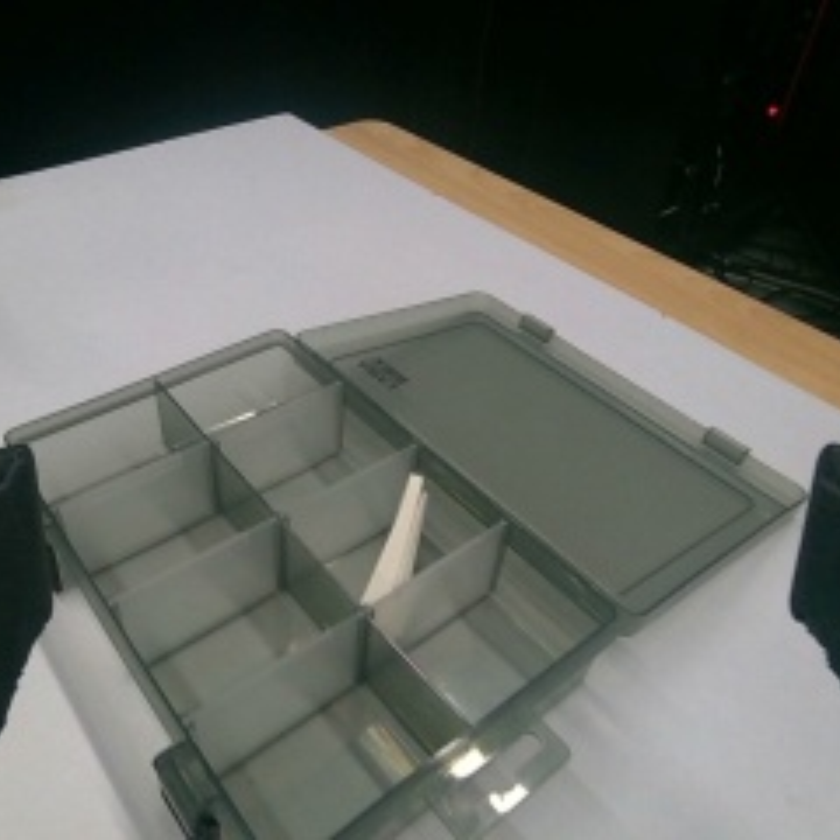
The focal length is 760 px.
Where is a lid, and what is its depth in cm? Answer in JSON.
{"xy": [624, 481], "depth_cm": 33.8}
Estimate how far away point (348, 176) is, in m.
0.59
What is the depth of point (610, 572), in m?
0.30
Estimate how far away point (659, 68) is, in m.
1.31
